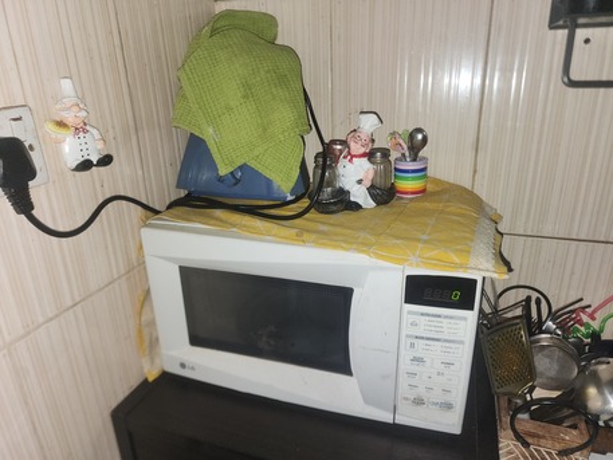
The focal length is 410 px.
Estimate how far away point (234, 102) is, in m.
0.58
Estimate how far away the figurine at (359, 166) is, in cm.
61.0
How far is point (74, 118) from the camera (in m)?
0.46
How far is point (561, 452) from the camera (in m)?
0.48
